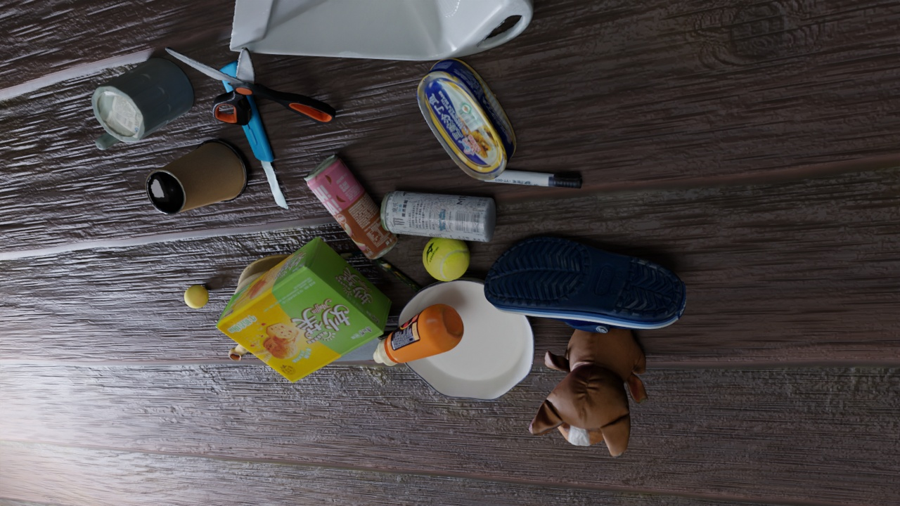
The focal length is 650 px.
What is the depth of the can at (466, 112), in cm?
76.7
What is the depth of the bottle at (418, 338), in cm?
91.3
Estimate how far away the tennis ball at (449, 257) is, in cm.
88.5
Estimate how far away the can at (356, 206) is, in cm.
89.1
